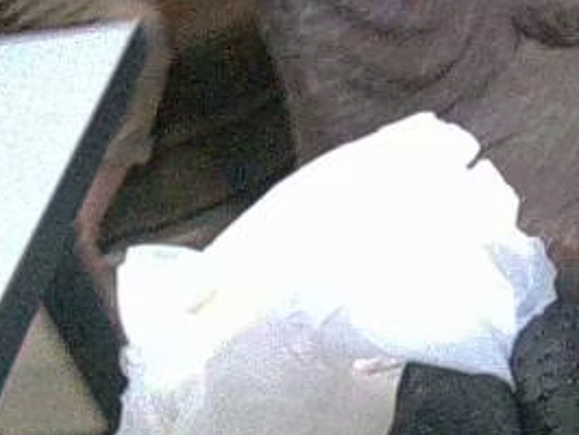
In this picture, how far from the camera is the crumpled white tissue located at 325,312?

3.9 in.

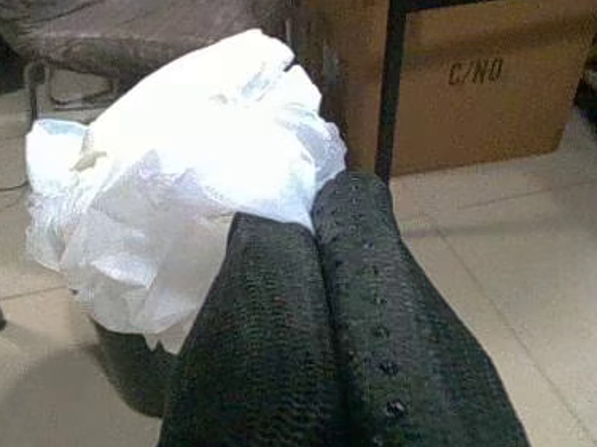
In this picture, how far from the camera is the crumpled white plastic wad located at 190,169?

3.7 in.

